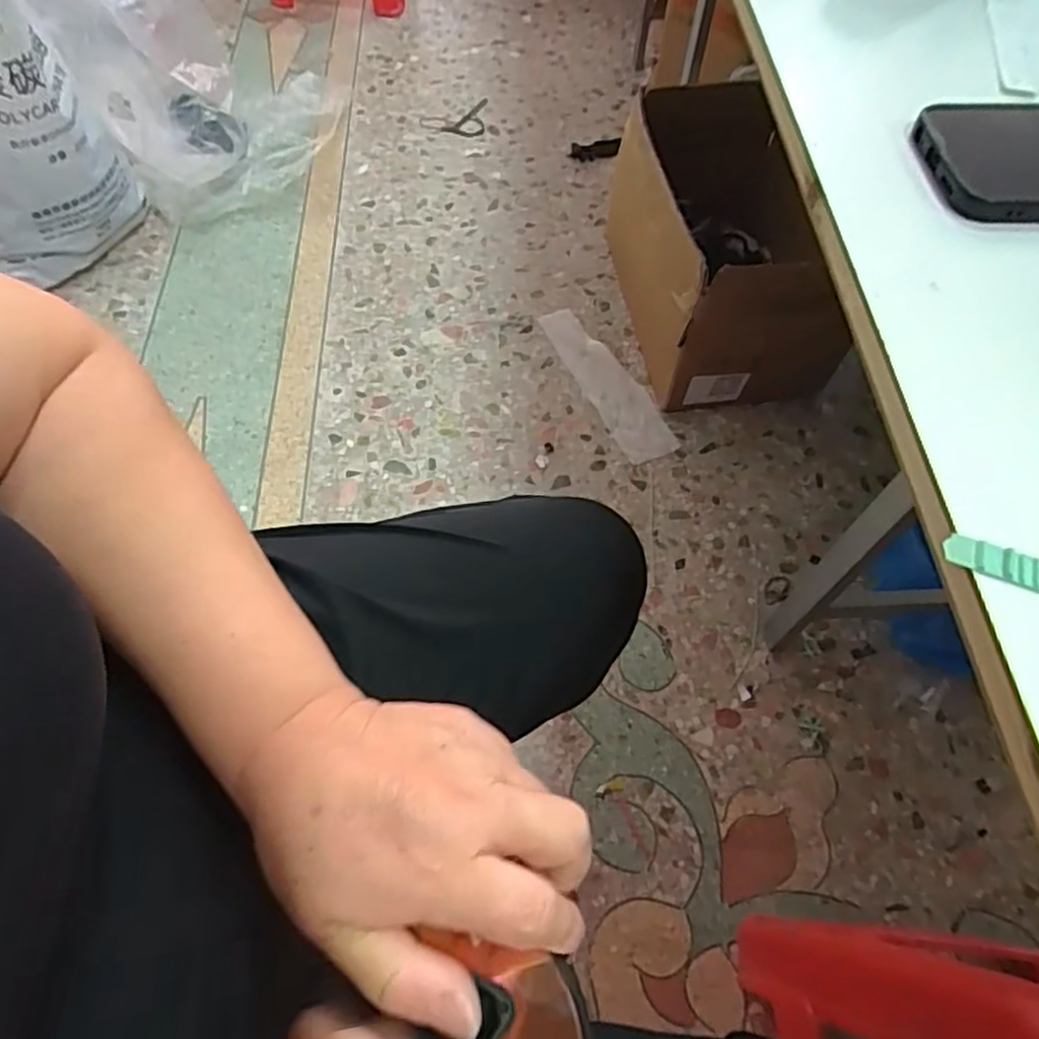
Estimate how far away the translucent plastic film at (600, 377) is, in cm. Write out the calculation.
Edge pixels: (559, 310), (659, 458)
True size ≈ 32.3 cm
Size in pixels = sqrt((659 - 559)^2 + (458 - 310)^2) = 179 px
Focal length ≈ 690 px
Depth = focal length * true size / size in pixels = 690 * 32.3 / 179 = 124.5 cm
